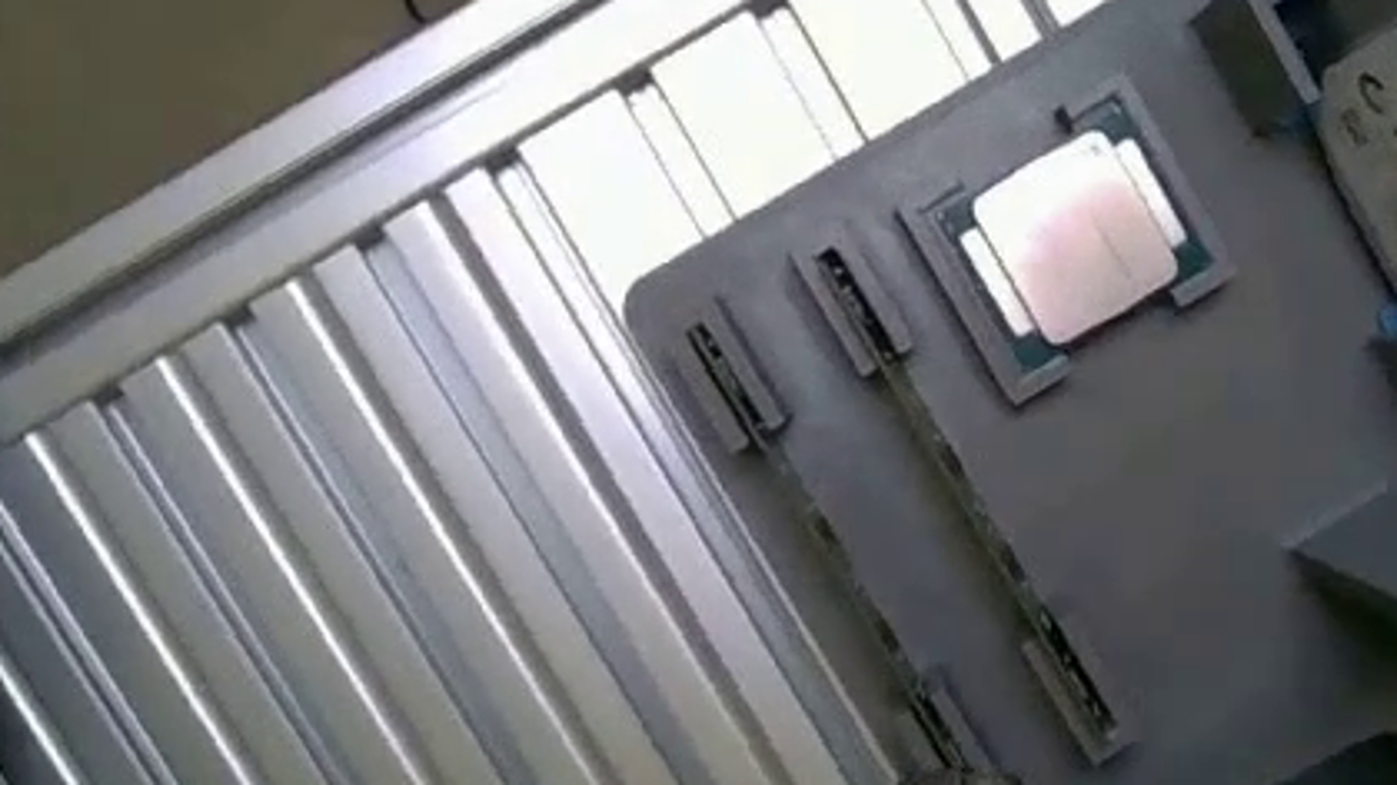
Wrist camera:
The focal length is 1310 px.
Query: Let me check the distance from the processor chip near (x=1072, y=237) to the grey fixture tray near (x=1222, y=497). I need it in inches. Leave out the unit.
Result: 3.1
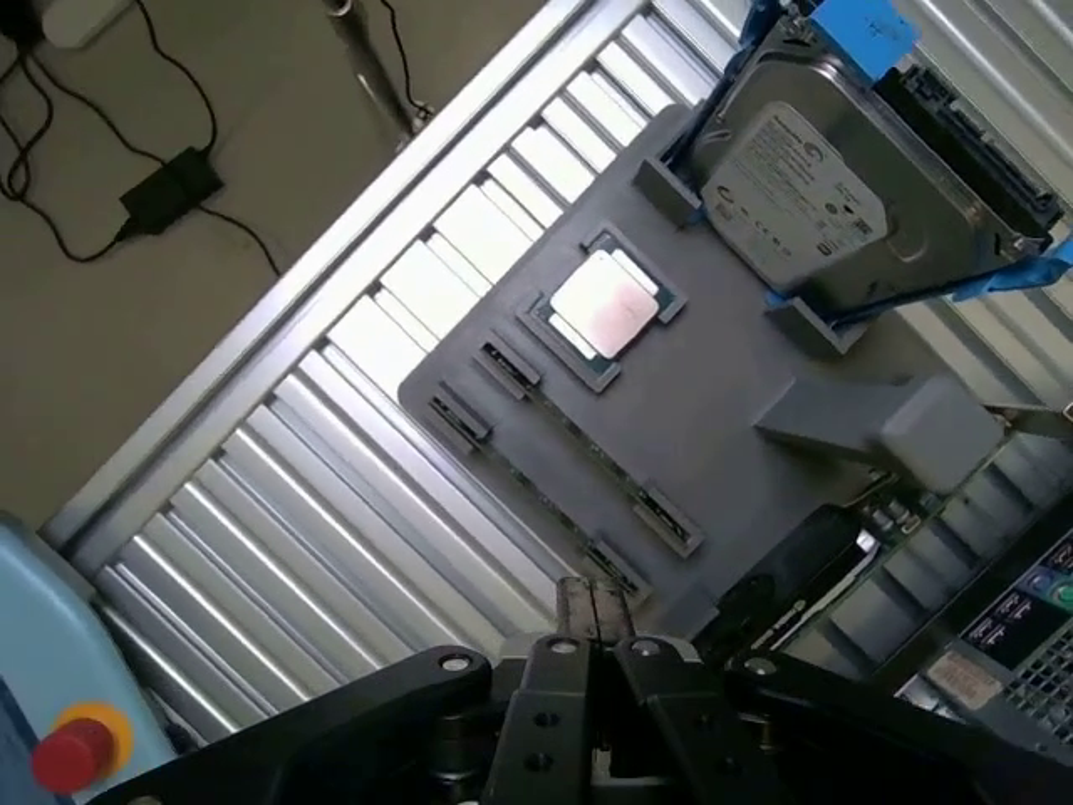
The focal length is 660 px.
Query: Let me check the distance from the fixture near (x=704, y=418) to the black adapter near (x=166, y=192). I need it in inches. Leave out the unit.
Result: 48.6
